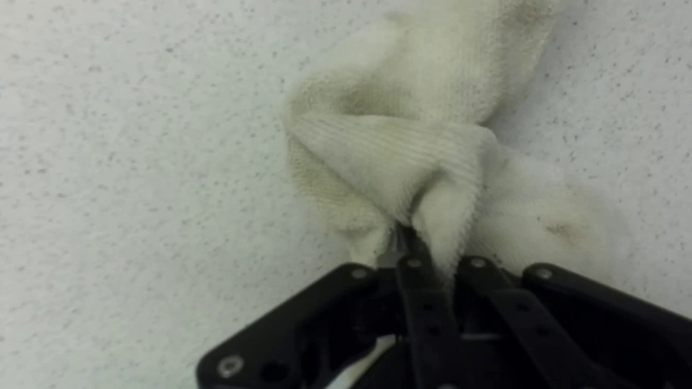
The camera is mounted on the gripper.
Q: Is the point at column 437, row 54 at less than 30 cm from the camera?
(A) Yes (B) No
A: (A) Yes
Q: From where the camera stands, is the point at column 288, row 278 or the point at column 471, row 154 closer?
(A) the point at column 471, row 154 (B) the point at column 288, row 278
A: (A) the point at column 471, row 154
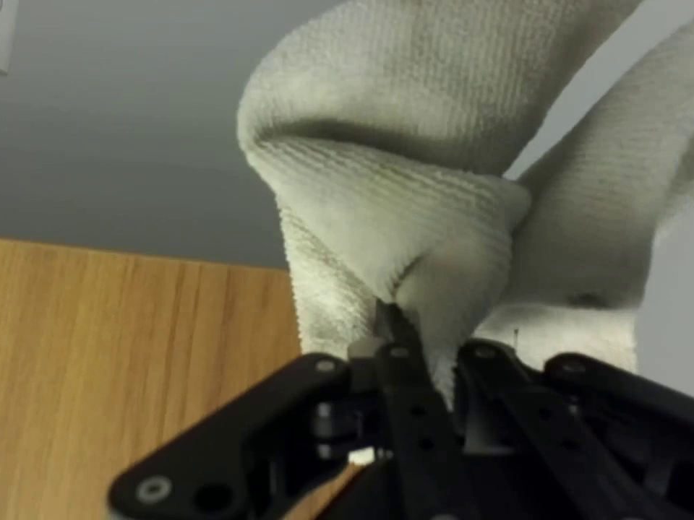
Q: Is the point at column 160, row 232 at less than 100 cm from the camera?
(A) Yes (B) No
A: (A) Yes
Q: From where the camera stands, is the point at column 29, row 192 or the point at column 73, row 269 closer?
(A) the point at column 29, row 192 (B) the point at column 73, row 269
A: (B) the point at column 73, row 269
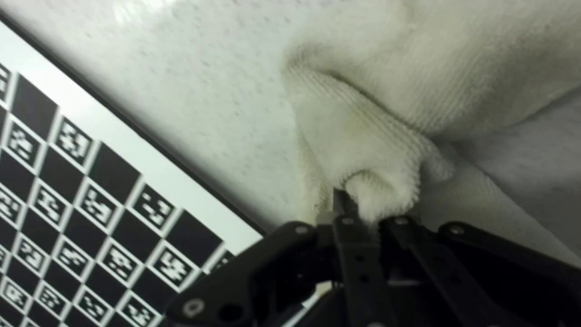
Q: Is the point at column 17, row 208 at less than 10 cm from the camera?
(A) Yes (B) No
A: (B) No
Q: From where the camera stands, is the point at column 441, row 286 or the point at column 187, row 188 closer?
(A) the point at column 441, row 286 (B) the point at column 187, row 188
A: (A) the point at column 441, row 286
